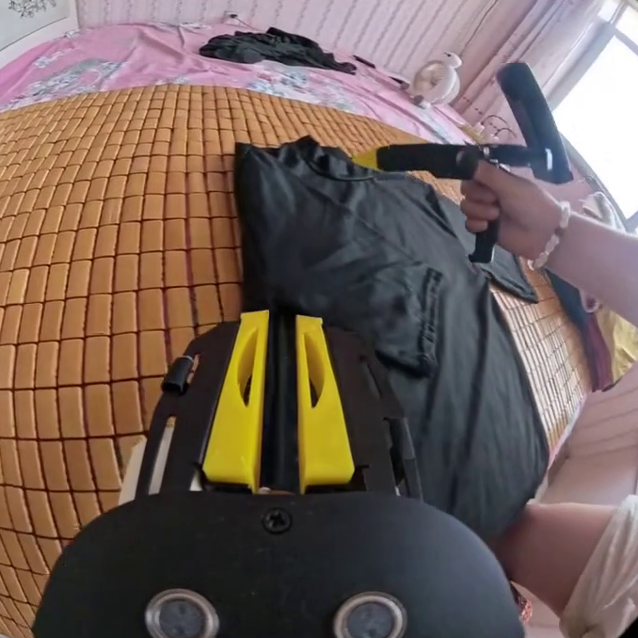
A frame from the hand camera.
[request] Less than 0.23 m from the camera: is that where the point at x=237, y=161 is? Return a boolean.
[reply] False
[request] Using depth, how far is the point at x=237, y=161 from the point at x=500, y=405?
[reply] 519 mm
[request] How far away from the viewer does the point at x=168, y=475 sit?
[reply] Close to 54 mm.
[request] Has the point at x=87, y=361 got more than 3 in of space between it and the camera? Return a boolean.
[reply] True
